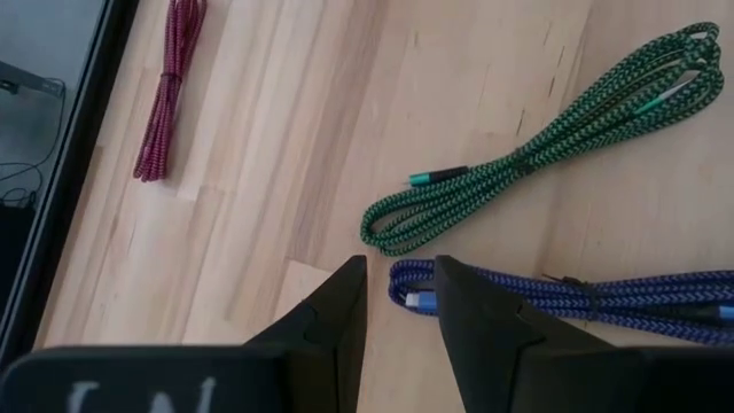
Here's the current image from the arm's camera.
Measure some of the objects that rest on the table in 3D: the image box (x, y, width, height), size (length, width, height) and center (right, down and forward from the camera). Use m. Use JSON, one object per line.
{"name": "green braided cable", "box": [360, 23, 364, 233], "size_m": [0.167, 0.031, 0.025], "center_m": [0.068, -0.022, 0.169]}

